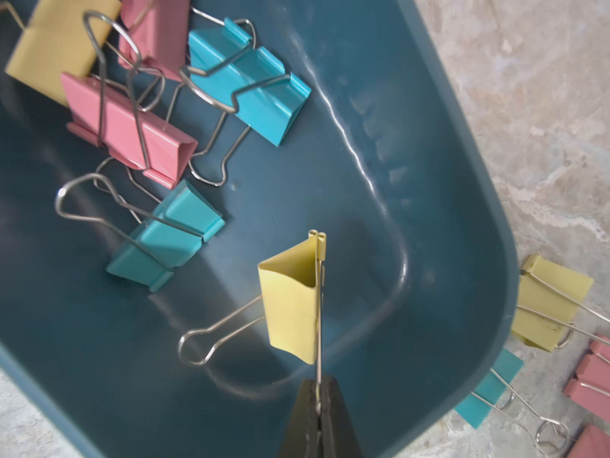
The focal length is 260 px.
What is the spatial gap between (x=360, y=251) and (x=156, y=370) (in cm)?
12.1

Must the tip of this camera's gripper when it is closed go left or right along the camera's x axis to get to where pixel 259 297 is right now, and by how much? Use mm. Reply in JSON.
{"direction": "left", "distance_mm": 31}

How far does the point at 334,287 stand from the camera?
0.509 feet

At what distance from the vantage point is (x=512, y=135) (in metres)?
0.167

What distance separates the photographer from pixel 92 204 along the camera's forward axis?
0.445 feet

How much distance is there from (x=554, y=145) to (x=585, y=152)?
1.02 inches

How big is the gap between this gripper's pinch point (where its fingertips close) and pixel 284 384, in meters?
0.071

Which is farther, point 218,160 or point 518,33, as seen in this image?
point 518,33

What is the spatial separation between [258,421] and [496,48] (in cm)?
25.3

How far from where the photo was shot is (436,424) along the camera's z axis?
171 millimetres

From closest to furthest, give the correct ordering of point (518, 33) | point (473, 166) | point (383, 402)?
1. point (473, 166)
2. point (383, 402)
3. point (518, 33)

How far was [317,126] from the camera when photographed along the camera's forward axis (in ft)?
0.486

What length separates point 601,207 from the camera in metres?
0.178

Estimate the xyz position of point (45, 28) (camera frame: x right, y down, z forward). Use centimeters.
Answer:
(-10.5, -7.6, 11.4)

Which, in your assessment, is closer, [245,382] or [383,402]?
[383,402]

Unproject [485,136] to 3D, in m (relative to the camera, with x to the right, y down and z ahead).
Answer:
(0.118, -0.056, 0.165)

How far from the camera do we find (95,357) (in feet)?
0.343

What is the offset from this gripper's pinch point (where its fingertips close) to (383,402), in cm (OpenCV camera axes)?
(3.2, 2.0, 2.2)

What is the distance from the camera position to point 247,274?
15.0cm

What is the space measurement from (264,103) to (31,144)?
0.110m

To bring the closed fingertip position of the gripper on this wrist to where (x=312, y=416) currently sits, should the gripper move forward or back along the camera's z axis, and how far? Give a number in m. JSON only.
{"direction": "back", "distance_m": 0.022}

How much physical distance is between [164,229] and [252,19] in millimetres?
111

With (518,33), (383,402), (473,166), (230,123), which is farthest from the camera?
(518,33)

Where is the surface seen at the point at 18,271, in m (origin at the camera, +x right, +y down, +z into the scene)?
(-0.105, 0.014, 0.098)

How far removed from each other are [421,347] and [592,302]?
0.167 m

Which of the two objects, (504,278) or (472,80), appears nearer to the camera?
(504,278)

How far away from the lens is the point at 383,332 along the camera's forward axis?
0.154 meters
